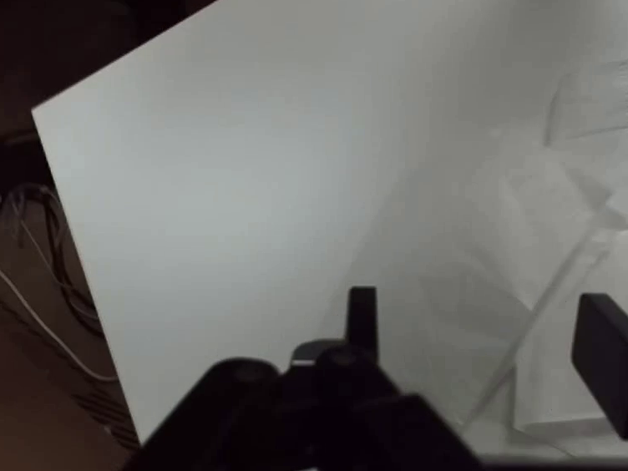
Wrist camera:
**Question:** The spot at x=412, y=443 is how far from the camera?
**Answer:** The spot at x=412, y=443 lies at roughly 8.9 cm from the camera.

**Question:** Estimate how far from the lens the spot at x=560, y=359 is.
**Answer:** Looking through the camera, the spot at x=560, y=359 is about 34.6 cm away.

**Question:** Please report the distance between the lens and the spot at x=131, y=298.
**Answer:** The depth at the spot at x=131, y=298 is 45.5 cm.

